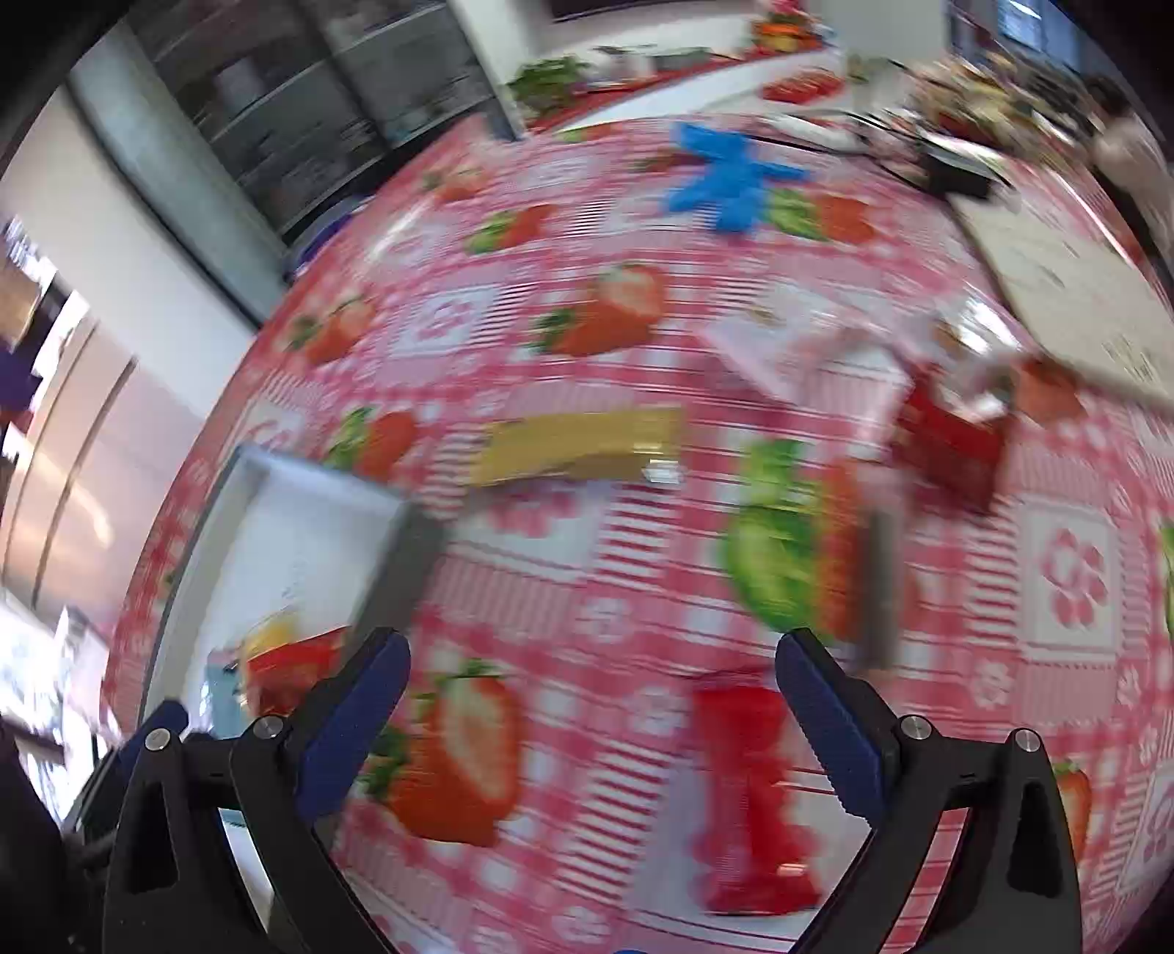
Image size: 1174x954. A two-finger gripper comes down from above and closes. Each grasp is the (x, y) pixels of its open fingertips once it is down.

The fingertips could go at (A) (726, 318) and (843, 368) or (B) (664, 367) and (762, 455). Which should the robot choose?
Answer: A

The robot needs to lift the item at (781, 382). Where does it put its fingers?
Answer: [[721, 306], [853, 391]]

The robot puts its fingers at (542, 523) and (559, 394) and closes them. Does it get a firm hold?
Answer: Yes

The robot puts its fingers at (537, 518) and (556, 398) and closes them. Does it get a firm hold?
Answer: Yes

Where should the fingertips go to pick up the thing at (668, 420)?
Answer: [[570, 503], [579, 405]]

